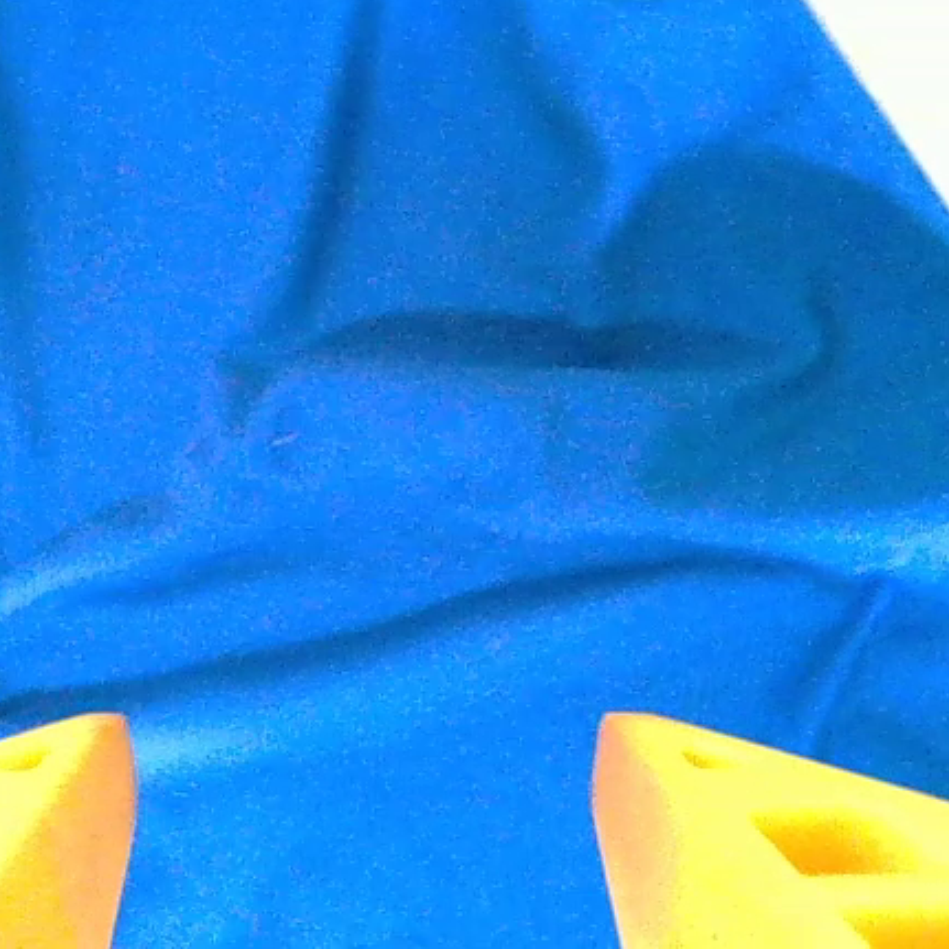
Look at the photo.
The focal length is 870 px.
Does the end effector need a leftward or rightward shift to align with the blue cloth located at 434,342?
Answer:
right
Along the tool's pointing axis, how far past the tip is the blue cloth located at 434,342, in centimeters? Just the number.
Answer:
15.7
